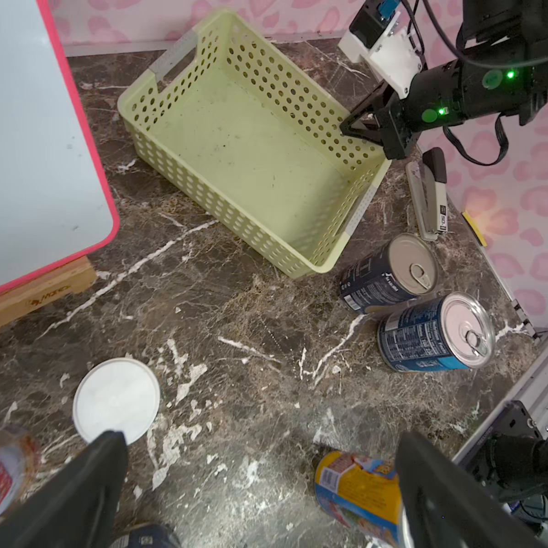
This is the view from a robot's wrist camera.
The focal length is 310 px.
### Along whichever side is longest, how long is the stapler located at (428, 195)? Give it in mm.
152 millimetres

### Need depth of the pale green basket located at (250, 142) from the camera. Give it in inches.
18.4 inches

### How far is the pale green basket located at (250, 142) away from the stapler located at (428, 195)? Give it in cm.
32.9 centimetres

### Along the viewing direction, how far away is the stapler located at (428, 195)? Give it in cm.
54.6 centimetres

